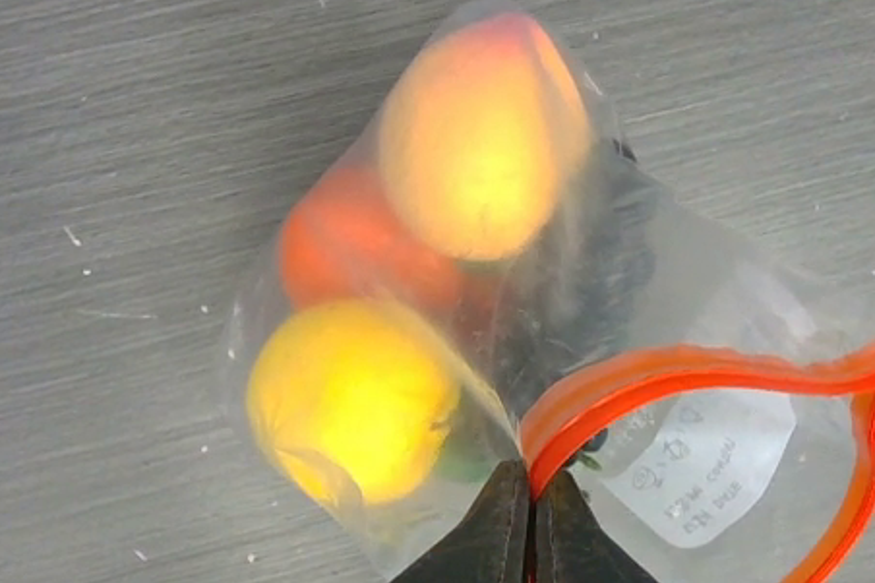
Grasp planning: width of the yellow-orange round fruit at 484,122? Give it in inches. -> 3.7
Tell me how far it is between the orange fruit at 347,245 and the yellow-orange round fruit at 484,122. Give it in inches. -> 3.5
